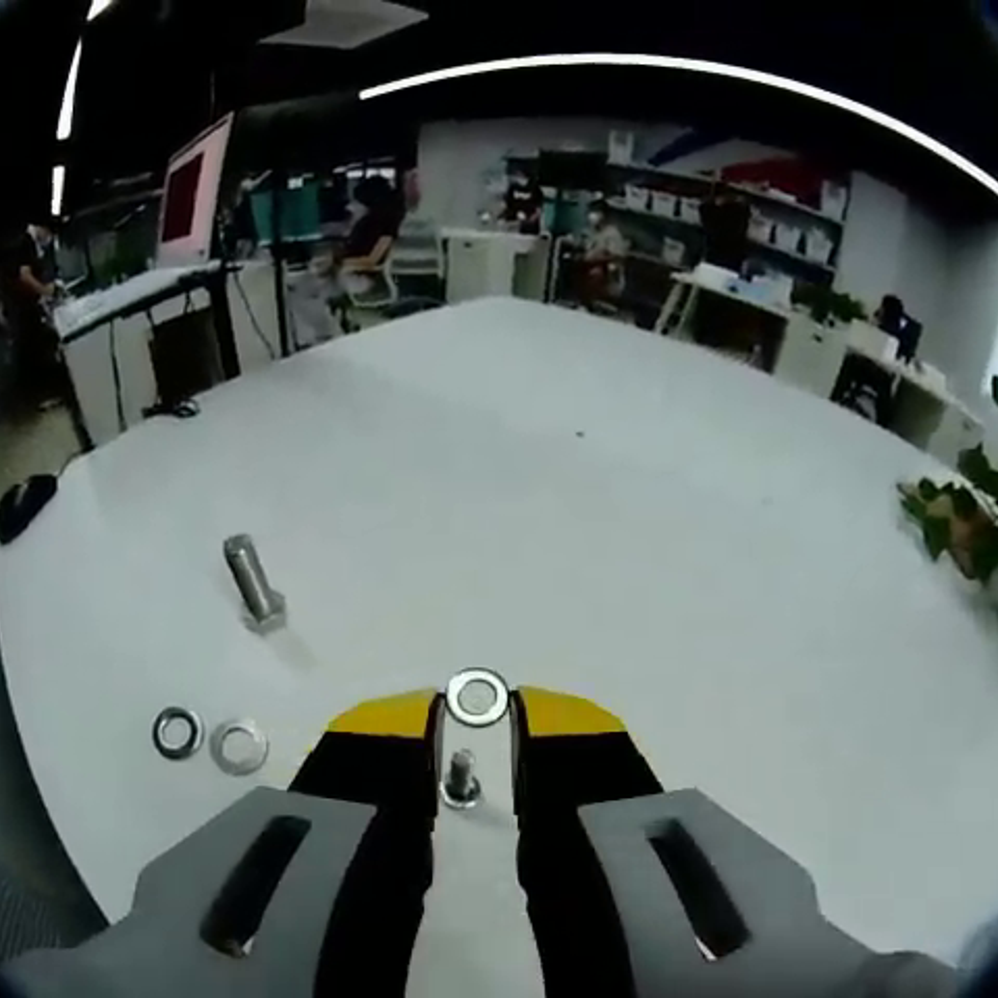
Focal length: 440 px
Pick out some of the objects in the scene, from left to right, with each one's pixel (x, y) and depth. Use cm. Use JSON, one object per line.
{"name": "computer monitor", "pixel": [188, 204], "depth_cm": 53.1}
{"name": "metal bolt", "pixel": [265, 603], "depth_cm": 25.7}
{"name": "office chair", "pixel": [416, 254], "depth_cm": 349.4}
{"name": "metal bolt", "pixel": [460, 789], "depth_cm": 17.6}
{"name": "white desk", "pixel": [481, 263], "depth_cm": 339.8}
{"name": "computer monitor", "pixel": [560, 169], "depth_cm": 342.3}

